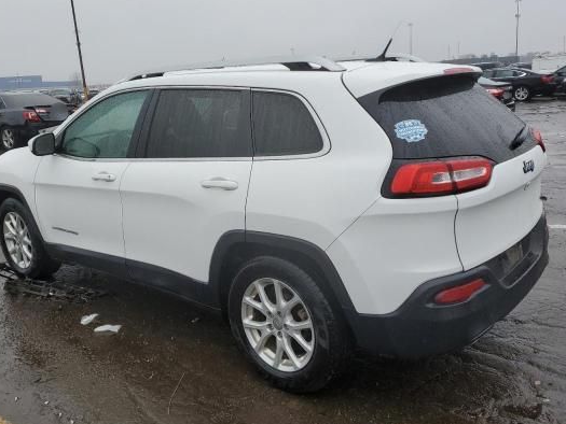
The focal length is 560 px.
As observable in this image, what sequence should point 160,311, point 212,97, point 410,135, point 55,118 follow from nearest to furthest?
point 410,135
point 212,97
point 160,311
point 55,118

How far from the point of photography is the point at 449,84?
298 cm

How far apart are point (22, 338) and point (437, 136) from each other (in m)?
3.16

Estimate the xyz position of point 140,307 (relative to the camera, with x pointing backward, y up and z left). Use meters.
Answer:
(-4.41, -0.75, 1.12)

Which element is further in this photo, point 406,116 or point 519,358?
point 519,358

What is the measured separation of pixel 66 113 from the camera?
14.9 m

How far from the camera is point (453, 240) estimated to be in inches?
100

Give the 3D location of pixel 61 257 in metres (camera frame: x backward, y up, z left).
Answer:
(-4.46, -0.36, 1.76)

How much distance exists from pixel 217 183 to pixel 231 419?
4.11ft

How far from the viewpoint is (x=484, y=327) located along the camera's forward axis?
2722 mm

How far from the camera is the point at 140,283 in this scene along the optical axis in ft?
12.6

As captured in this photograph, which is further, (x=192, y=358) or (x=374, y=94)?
(x=192, y=358)

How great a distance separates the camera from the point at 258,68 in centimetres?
324

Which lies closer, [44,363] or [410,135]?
[410,135]

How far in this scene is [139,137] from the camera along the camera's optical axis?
371 centimetres

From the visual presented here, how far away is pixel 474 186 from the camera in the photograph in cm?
258

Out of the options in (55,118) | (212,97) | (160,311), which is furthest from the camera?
(55,118)

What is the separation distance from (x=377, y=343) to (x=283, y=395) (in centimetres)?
73

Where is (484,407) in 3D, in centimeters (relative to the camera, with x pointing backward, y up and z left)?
(-292, -101, -104)

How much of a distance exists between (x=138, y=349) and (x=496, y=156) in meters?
2.53

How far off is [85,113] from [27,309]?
64.4 inches

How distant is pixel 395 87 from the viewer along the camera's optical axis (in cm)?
272

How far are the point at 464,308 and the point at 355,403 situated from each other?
2.81ft
